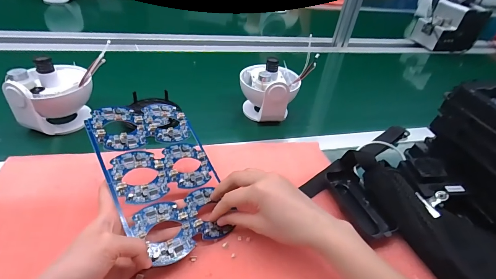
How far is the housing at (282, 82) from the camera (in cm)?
56.6
